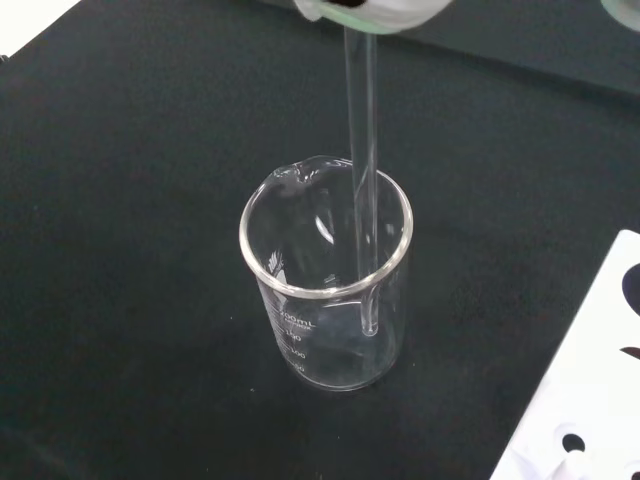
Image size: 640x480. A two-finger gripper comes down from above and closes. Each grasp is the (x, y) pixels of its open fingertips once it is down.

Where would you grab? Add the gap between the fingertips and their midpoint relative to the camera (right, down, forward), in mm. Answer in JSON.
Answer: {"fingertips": [[225, 272], [432, 244]], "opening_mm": 89, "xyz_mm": [3, 8, 260]}

